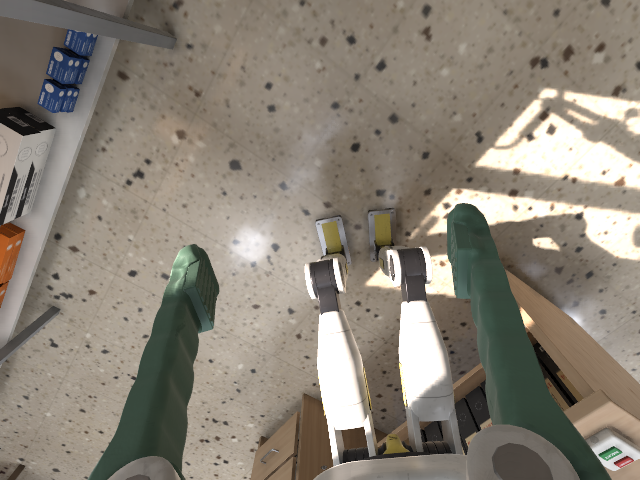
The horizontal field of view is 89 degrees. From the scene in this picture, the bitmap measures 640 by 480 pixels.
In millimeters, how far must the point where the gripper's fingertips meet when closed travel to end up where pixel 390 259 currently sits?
670

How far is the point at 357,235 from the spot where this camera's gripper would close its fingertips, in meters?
1.15

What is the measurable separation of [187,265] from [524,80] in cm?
127.4

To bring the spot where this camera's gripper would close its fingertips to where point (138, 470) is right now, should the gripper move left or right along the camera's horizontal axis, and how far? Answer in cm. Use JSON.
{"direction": "left", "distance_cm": 4.3}

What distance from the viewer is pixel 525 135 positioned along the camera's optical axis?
1.14 meters

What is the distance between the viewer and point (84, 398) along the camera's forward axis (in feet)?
5.85

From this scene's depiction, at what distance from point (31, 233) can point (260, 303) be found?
848 mm

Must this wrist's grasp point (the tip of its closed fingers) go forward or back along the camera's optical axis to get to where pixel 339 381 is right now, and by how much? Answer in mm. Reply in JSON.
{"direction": "forward", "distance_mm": 540}

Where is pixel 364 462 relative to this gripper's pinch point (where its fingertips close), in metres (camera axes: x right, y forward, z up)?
(0.080, 0.432, -0.409)

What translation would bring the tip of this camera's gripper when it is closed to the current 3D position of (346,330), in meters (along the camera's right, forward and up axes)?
(0.058, 0.585, -0.206)

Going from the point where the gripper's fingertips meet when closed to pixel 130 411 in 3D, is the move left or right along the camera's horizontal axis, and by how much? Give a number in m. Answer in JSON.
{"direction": "left", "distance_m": 0.055}

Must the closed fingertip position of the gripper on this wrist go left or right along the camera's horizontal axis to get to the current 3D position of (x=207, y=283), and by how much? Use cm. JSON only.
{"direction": "left", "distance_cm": 6.0}

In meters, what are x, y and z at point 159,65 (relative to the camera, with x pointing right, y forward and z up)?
(-0.522, 1.061, 0.568)

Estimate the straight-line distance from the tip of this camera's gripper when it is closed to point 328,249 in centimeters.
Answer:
111.5

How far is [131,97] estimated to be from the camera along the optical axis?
1.11 meters

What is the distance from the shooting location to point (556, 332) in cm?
92.5

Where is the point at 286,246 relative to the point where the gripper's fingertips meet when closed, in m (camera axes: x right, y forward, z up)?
(-0.142, 1.168, -0.021)

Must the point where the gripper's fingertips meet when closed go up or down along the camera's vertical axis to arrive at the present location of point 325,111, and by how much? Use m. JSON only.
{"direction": "up", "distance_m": 0.444}

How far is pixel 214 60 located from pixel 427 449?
1.23 meters

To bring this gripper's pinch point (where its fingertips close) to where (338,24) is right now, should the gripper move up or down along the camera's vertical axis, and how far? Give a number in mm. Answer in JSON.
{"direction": "up", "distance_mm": 668}
